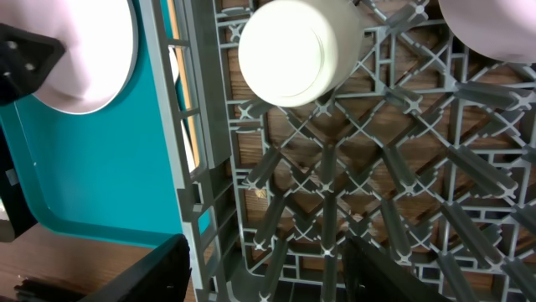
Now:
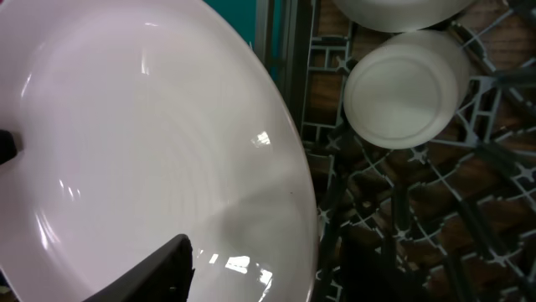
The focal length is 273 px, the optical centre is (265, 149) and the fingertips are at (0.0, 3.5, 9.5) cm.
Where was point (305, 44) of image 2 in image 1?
[209, 22]
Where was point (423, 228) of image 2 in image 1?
[355, 180]
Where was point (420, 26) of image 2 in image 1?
out of view
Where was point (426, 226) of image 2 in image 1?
[359, 178]
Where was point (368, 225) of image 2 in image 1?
[306, 189]
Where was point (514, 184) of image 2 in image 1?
[420, 121]
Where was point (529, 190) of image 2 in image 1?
[432, 124]
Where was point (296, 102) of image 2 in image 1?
[214, 84]
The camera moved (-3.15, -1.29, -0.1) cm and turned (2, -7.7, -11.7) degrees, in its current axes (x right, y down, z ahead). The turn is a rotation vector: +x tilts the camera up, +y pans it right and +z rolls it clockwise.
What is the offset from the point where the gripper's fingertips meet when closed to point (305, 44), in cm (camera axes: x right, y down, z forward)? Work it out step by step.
Match in image 1: (209, 22)
Lens distortion: small
With the camera's turn undone = (209, 22) rotated by (-2, 7.7, 11.7) degrees = (272, 30)
Disparity in x = 272 - 305 = -33 px
Pixels from centre = 272 - 265 = 7 px
Depth = (focal length · move right - pixels from centre · move ahead) / disparity = (273 · (-3.15) - 7 · (-0.1)) / (-33) = (-859.95 - (-0.7)) / (-33) = -859.25 / (-33) = 26.0 cm
Right of the camera = (x - centre x) · depth / focal length = (305 - 265) · 26.0 / 273 = 3.8 cm
Down from the camera = (y - centre y) · depth / focal length = (44 - 149) · 26.0 / 273 = -10.0 cm
From the fingertips = (right, down, depth) - fingertips = (3.8, -10.0, 26.0) - (0.0, 3.5, 9.5) = (3.8, -13.5, 16.5) cm
Would closing now pinch that exact spot? no
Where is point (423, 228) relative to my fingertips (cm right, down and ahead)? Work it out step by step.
Match in image 1: (355, 180)
Lens distortion: small
With the camera's turn undone = (355, 180) rotated by (-2, 7.7, 11.7) degrees = (388, 214)
Disparity in x = 388 - 423 = -35 px
Pixels from centre = 388 - 265 = 123 px
Depth = (focal length · move right - pixels from centre · move ahead) / disparity = (273 · (-3.15) - 123 · (-0.1)) / (-35) = (-859.95 - (-12.3)) / (-35) = -847.65 / (-35) = 24.2 cm
Right of the camera = (x - centre x) · depth / focal length = (423 - 265) · 24.2 / 273 = 14.0 cm
Down from the camera = (y - centre y) · depth / focal length = (228 - 149) · 24.2 / 273 = 7.0 cm
From the fingertips = (right, down, depth) - fingertips = (14.0, 7.0, 24.2) - (0.0, 3.5, 9.5) = (14.0, 3.5, 14.7) cm
Would closing now pinch that exact spot? no
